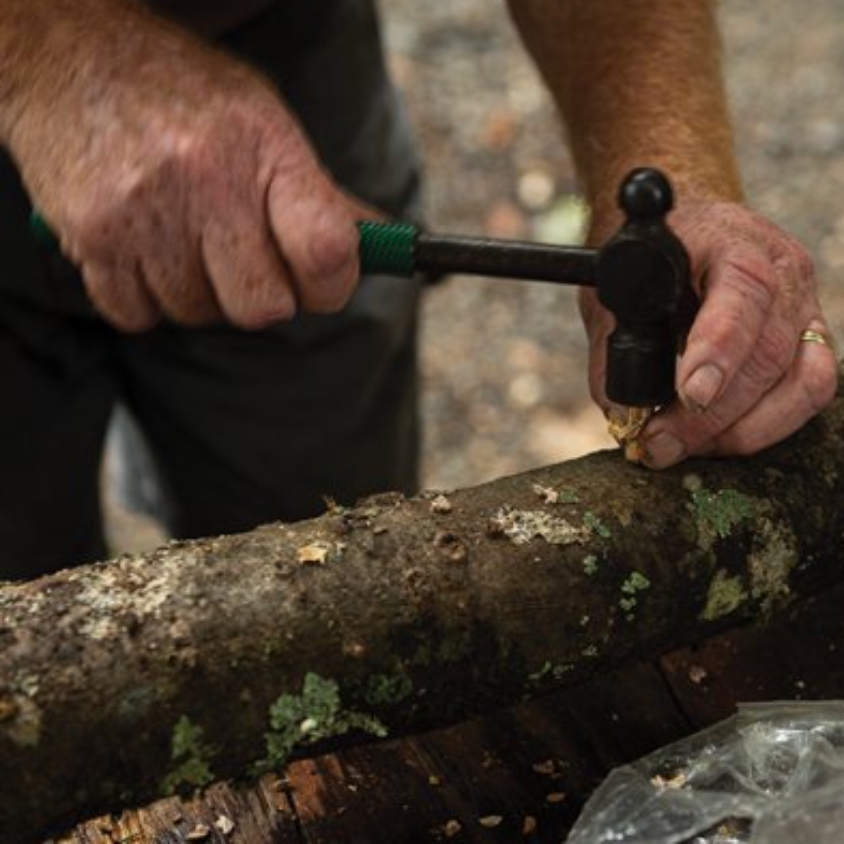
[INFO] the green rubber grip on hammer located at 372,245 length (cm): 13.6
[INFO] max dimension of the hammer head located at 645,295 (cm): 8.3
[INFO] distance from camera to the hammer head located at 645,295 (cm): 88.9
[INFO] the hammer head located at 645,295 distance from the green rubber grip on hammer located at 372,245 (cm): 10.1
